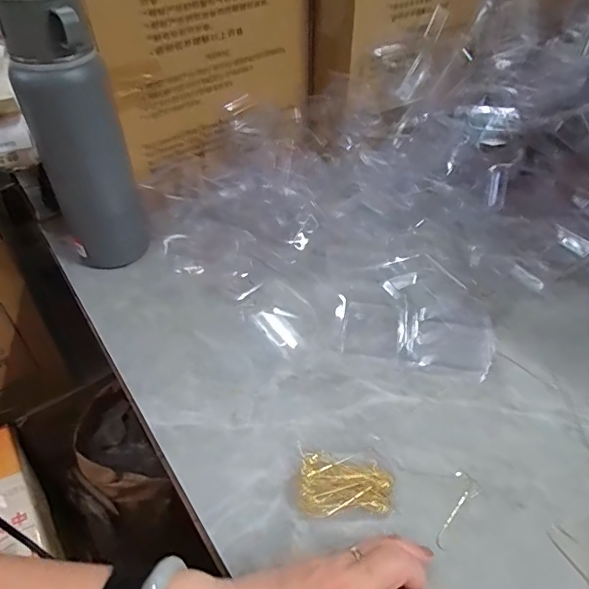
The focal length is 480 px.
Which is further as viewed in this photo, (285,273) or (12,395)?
(12,395)

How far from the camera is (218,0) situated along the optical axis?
536 millimetres

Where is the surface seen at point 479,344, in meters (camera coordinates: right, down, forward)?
(0.180, 0.049, 0.467)

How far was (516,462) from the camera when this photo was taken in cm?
38.1

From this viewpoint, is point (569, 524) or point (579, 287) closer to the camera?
point (569, 524)

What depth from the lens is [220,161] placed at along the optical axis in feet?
2.06

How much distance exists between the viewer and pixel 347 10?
577 mm

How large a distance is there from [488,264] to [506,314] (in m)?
0.07

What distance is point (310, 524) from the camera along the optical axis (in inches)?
13.76

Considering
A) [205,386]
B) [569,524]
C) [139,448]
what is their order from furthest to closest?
[139,448] → [205,386] → [569,524]

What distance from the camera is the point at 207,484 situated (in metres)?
0.37

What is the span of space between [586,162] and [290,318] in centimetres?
43.5

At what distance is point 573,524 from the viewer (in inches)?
13.53

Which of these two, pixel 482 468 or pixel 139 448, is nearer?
pixel 482 468

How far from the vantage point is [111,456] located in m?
0.74

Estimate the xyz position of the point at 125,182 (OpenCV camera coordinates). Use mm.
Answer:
(-188, -125, 533)

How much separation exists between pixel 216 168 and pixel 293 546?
458mm

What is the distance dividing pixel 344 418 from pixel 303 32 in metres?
0.49

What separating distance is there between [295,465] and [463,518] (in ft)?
0.42

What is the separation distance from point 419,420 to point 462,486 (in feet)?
0.20

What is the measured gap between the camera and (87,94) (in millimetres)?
437

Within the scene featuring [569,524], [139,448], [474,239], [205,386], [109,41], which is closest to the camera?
[569,524]

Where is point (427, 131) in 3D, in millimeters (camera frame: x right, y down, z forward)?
(161, -198, 584)
